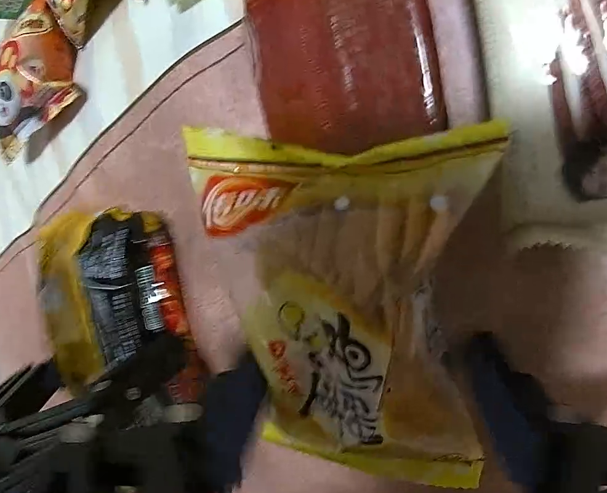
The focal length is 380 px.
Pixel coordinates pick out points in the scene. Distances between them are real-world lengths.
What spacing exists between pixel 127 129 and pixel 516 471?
0.179 m

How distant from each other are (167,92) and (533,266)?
0.456 ft

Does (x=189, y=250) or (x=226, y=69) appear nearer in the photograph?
(x=226, y=69)

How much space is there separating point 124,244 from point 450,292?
12.7 centimetres

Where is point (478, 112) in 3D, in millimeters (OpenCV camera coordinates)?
(44, -35, 86)

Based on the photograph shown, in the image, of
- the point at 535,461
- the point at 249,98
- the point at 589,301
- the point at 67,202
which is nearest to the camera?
the point at 535,461

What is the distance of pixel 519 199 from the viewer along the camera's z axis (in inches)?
3.28

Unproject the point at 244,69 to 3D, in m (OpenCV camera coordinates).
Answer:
(-0.021, -0.058, 0.116)

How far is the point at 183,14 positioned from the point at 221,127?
52mm

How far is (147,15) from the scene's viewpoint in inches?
5.11

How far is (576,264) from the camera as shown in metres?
0.082

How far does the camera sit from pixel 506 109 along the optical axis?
78 millimetres

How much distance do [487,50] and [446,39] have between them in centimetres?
1.3

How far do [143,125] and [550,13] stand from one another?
14.7cm

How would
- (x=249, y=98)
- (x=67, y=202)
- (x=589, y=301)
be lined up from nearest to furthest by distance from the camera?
(x=589, y=301), (x=249, y=98), (x=67, y=202)

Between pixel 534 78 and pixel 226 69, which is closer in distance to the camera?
pixel 534 78

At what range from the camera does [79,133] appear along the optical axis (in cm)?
16.1

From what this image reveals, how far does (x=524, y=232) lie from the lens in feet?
0.277

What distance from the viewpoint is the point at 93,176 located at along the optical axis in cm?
16.2

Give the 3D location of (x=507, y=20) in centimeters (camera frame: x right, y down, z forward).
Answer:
(4.8, -5.7, 7.2)

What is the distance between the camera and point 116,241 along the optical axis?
14.9 cm

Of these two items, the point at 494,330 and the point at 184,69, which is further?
the point at 184,69

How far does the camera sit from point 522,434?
69 millimetres
